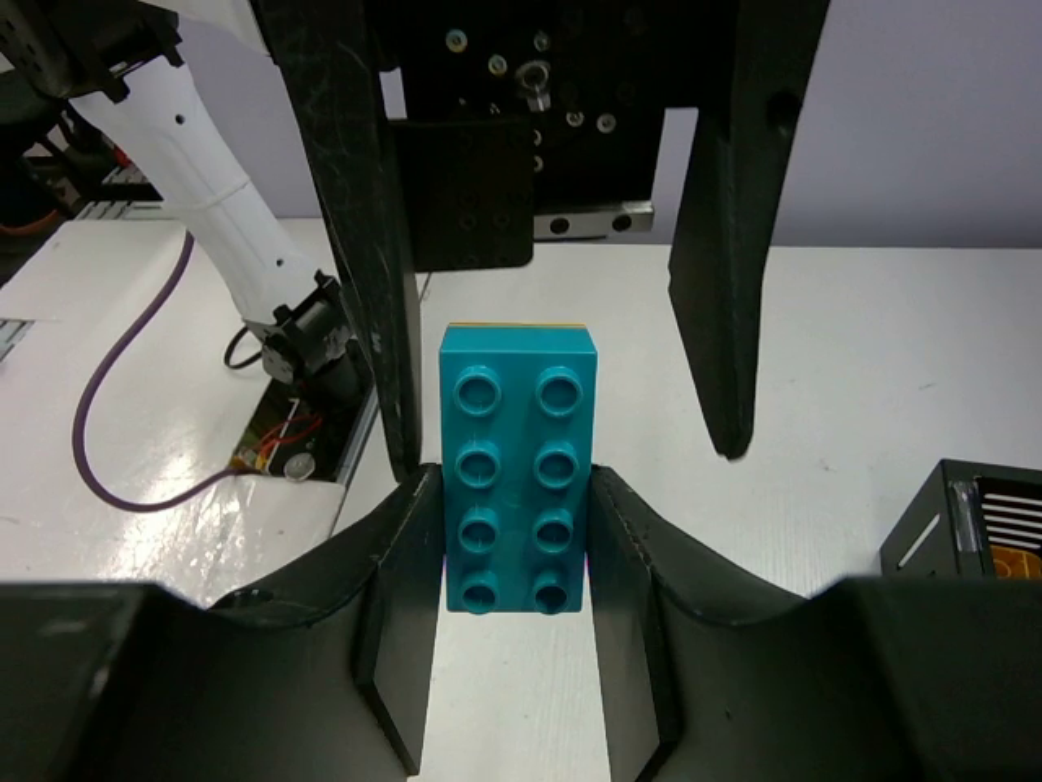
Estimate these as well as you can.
estimated width of the teal-blue brick (inches): 1.2
the teal-blue brick end-to-end length (inches): 2.5
Euclidean distance the teal-blue brick seen at (507, 473) to the black bin seen at (977, 522) (inches): 13.8
